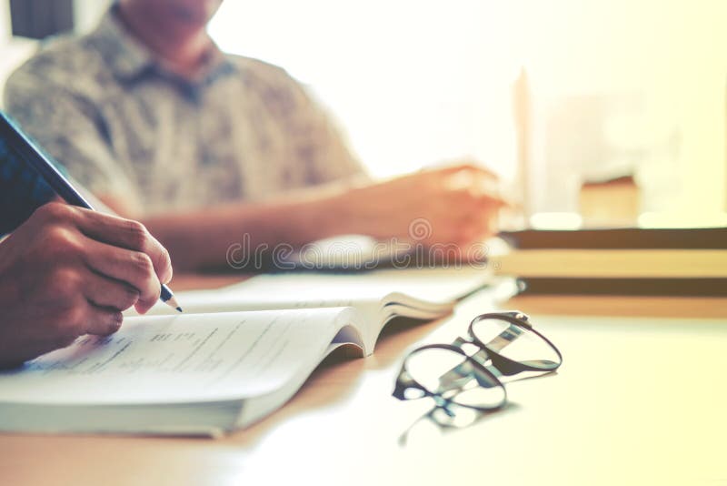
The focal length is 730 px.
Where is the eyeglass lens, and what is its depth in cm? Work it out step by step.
Location: (454, 379)
Edges: (408, 358), (504, 399)
Size in pixels = √((504 − 408)² + (399 − 358)²) = 104 px
Actual size ≈ 6.5 cm
Depth = focal length × actual size ÷ size in pixels = 730 × 6.5 ÷ 104 = 45.6 cm
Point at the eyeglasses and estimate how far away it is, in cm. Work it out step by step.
Location: (479, 366)
Edges: (393, 393), (548, 340)
Size in pixels = √((548 − 393)² + (393 − 340)²) = 164 px
Actual size ≈ 10.6 cm
Depth = focal length × actual size ÷ size in pixels = 730 × 10.6 ÷ 164 = 47.2 cm
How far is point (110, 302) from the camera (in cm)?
47.1
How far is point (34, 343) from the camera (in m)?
0.460
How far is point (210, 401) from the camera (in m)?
0.404
